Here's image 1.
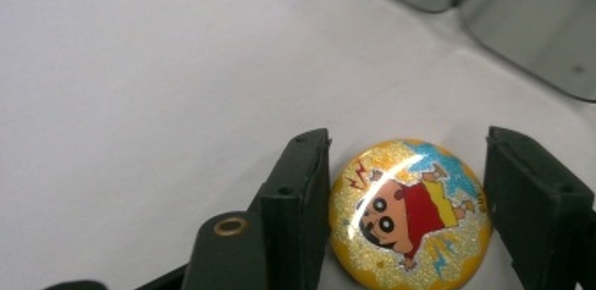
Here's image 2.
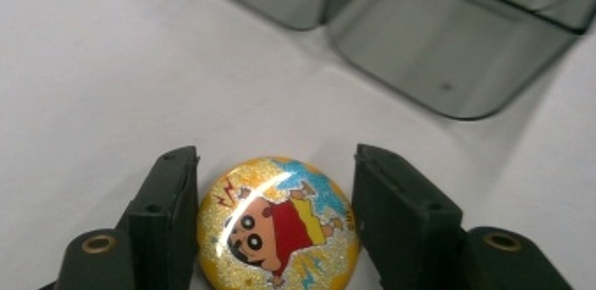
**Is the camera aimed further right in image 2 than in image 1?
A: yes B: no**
A

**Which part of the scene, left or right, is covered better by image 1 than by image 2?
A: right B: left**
B

